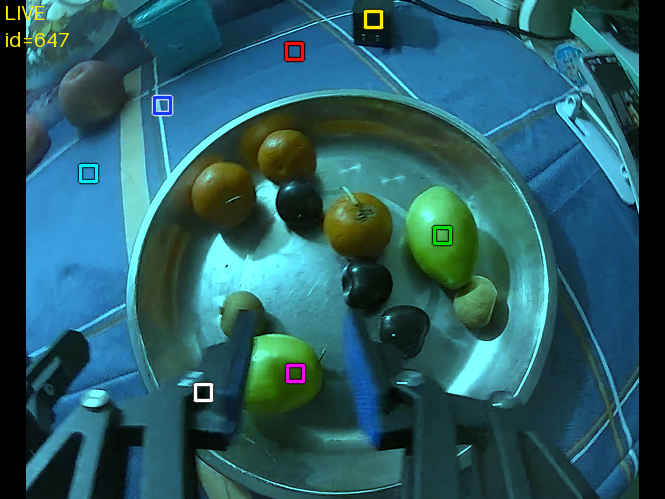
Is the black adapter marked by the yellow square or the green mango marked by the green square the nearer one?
green mango
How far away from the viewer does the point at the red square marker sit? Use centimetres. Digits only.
26.8
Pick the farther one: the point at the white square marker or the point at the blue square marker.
point at the blue square marker
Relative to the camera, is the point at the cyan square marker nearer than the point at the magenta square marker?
no
